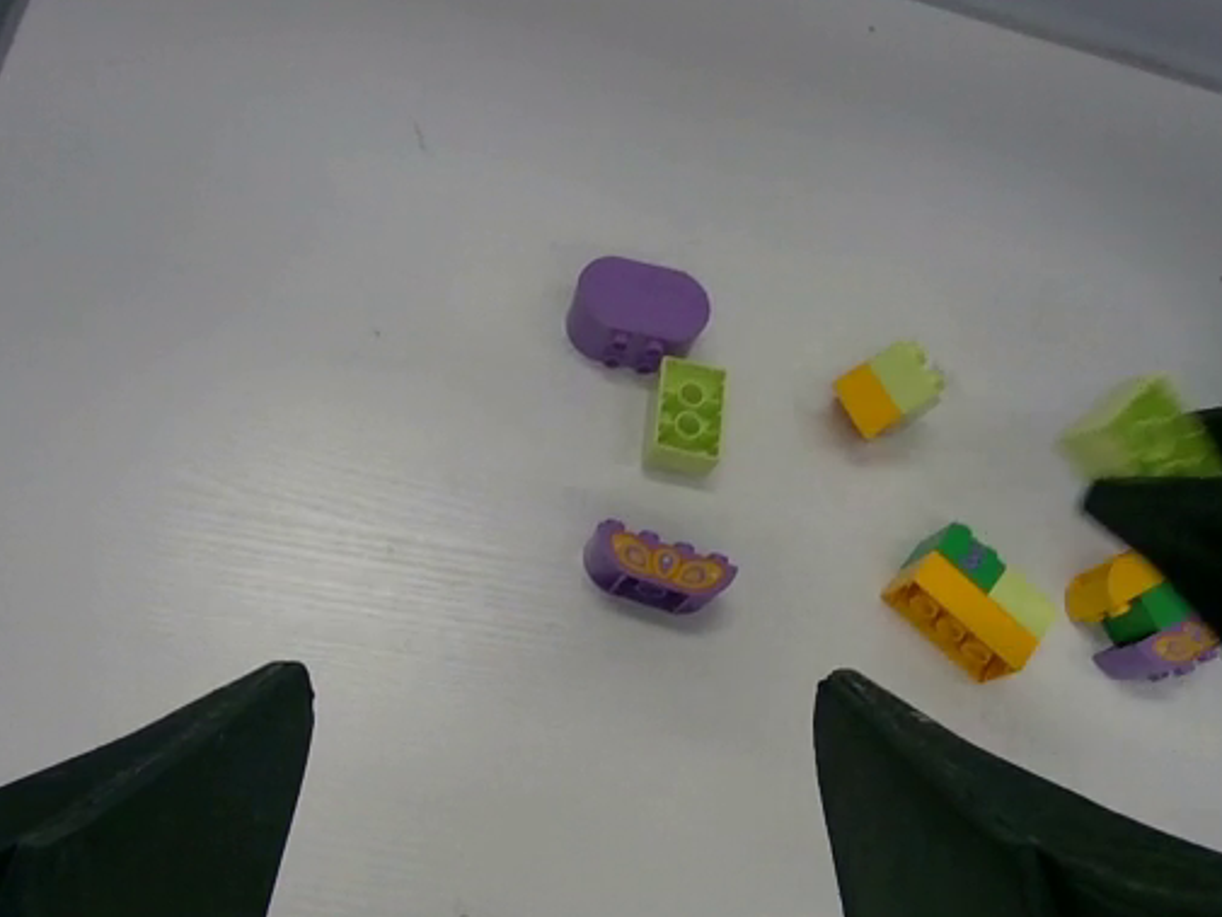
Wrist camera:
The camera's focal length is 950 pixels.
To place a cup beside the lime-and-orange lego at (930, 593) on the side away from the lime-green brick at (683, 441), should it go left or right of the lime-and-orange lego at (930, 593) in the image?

Right.

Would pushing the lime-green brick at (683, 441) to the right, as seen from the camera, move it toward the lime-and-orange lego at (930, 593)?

Yes.

